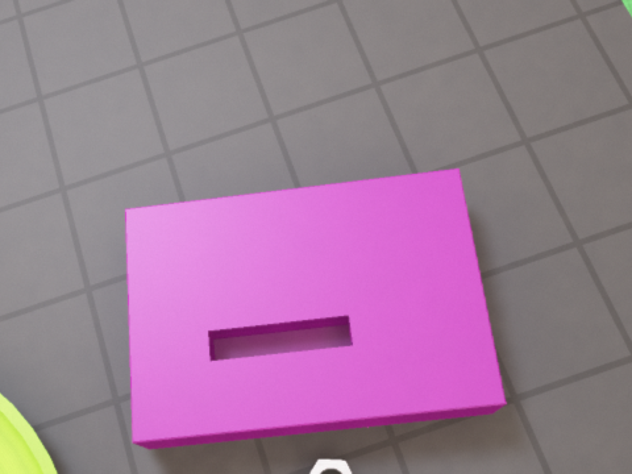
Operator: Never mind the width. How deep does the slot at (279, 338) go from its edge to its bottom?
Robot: 0.014m
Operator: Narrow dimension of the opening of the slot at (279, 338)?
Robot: 0.011m
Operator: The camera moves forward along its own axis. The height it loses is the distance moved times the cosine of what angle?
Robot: 20°
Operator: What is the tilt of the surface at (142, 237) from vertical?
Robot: 90°
